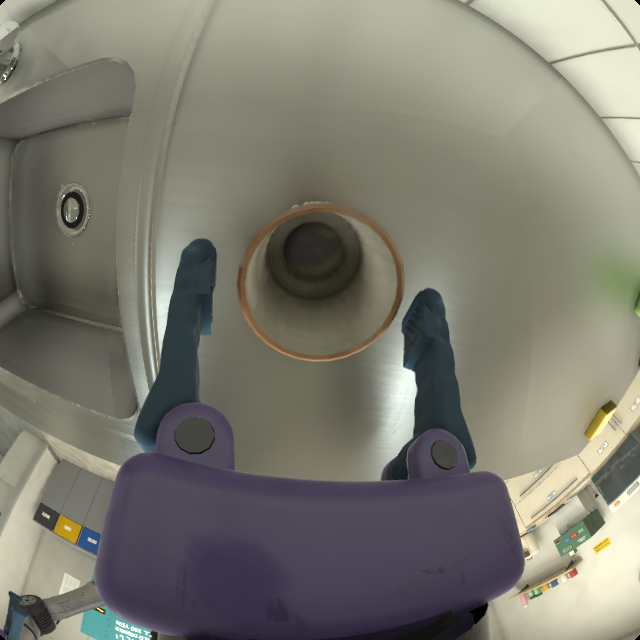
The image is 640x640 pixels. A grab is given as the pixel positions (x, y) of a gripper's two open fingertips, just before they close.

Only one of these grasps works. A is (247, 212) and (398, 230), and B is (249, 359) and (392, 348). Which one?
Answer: A

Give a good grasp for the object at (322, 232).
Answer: [[231, 260], [400, 249]]

